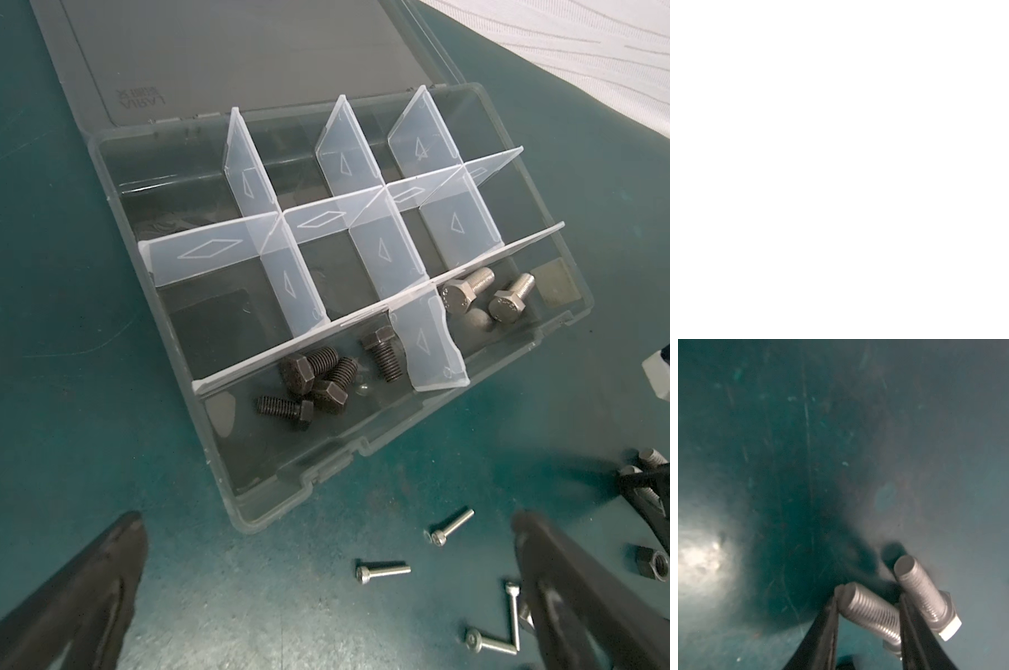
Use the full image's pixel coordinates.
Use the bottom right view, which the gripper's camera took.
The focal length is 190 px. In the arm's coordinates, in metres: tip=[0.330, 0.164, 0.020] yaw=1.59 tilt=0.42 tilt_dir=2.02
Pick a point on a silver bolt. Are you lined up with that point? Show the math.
Silver bolt: pixel (870, 614)
Going straight down, the gripper lands at: (866, 605)
Error right in the image: about 0.000 m
Error up in the image: about 0.001 m
Image right, in the arm's axes = (cos(yaw), sin(yaw)) = (cos(1.59), sin(1.59)) = (-0.019, 1.000)
Image up, in the arm's axes = (-sin(yaw), cos(yaw)) = (-1.000, -0.019)
Move = error right * image right + error up * image up = 0.000 * (-0.019, 1.000) + 0.001 * (-1.000, -0.019) = (-0.001, 0.000) m
New position = tip + move = (0.330, 0.164) + (-0.001, 0.000) = (0.329, 0.164) m
Length of the move = sqrt((-0.001)^2 + 0.000^2) = 0.001 m
Lined up (within 0.02 m)? 0.001 < 0.02, so yes
